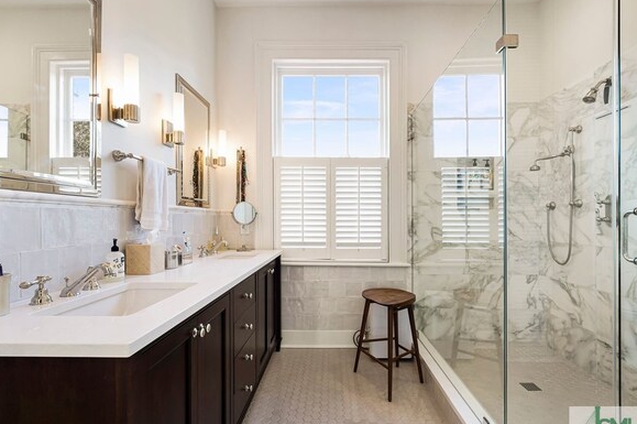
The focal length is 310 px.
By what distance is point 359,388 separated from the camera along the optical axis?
6.56 feet

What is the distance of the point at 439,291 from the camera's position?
7.38ft

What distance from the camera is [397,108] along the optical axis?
108 inches

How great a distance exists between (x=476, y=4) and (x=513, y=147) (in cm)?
189

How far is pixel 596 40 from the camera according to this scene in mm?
1806

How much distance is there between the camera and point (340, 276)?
268 cm

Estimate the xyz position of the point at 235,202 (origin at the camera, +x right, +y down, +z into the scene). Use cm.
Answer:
(-73, -9, 279)

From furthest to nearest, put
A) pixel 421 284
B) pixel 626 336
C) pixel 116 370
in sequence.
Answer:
pixel 421 284 → pixel 626 336 → pixel 116 370

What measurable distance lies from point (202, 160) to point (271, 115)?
0.74m

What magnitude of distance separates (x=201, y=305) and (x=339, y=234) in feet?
5.92

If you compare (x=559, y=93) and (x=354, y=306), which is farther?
(x=354, y=306)

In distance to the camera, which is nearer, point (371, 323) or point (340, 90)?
point (371, 323)

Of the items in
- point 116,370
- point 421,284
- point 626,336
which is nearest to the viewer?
point 116,370

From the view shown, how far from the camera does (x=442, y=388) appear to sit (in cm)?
173

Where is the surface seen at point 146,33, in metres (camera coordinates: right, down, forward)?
(-0.97, -1.02, 1.82)

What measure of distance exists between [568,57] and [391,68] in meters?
1.29

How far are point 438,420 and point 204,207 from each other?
2168 mm

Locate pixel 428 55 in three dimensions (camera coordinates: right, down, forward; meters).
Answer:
(0.99, -1.40, 2.75)

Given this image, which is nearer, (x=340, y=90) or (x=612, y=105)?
(x=612, y=105)

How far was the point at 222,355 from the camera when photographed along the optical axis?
1.27m

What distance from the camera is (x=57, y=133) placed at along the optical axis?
1210 millimetres

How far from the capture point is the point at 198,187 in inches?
95.0

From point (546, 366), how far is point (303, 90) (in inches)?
110
